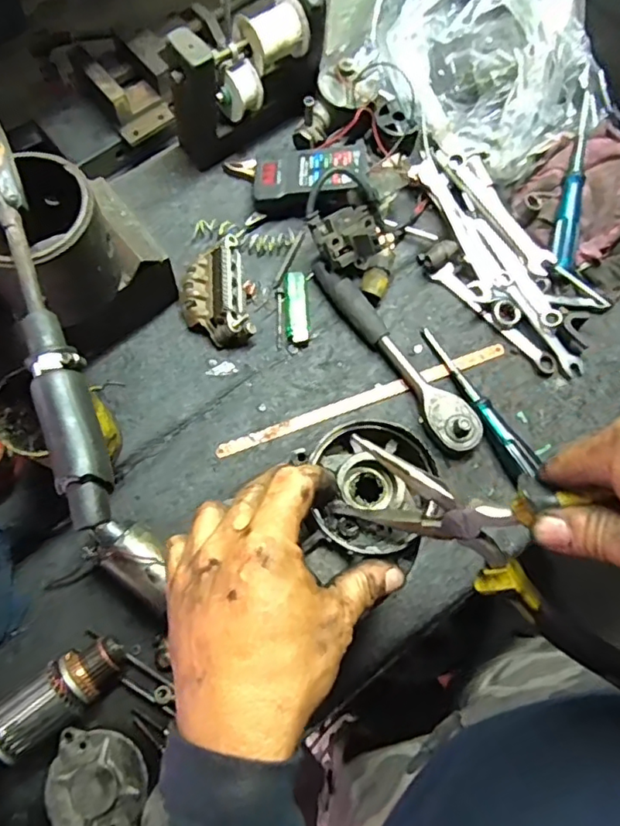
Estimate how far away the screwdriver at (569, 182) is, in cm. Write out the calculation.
Edge pixels: (586, 91), (568, 272)
Physical size across the line of sight ≈ 18.6 cm
Apparent size = √((586 − 568)² + (272 − 91)²) = 182 px
Focal length ≈ 570 px
Distance from the camera = focal length × physical size / apparent size = 570 × 18.6 / 182 = 58.3 cm
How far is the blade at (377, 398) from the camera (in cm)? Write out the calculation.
Edge pixels: (215, 454), (503, 347)
Physical size across the line of sight ≈ 30.6 cm
Apparent size = √((503 − 215)² + (454 − 347)²) = 307 px
Distance from the camera = focal length × physical size / apparent size = 570 × 30.6 / 307 = 56.8 cm
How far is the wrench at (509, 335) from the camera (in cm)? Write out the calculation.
Edge pixels: (439, 269), (553, 374)
Physical size across the line of sight ≈ 16.0 cm
Apparent size = √((553 − 439)² + (374 − 269)²) = 155 px
Distance from the camera = focal length × physical size / apparent size = 570 × 16.0 / 155 = 58.8 cm
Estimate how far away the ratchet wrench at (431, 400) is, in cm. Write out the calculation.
Edge pixels: (318, 260), (472, 450)
Physical size across the line of sight ≈ 24.4 cm
Apparent size = √((472 − 318)² + (450 − 260)²) = 245 px
Distance from the camera = focal length × physical size / apparent size = 570 × 24.4 / 245 = 56.8 cm
